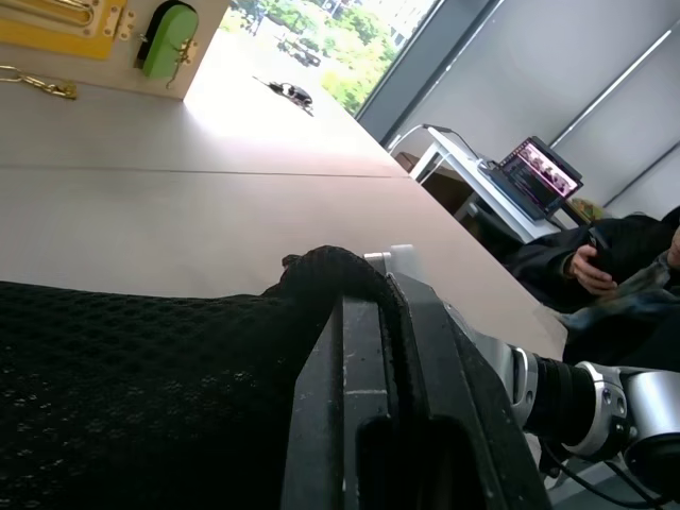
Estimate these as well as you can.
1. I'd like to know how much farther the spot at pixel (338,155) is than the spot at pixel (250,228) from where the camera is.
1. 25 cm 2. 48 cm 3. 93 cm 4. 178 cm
1
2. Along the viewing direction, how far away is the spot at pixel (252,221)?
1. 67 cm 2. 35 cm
2
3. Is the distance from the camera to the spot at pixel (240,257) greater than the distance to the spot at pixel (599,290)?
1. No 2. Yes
1
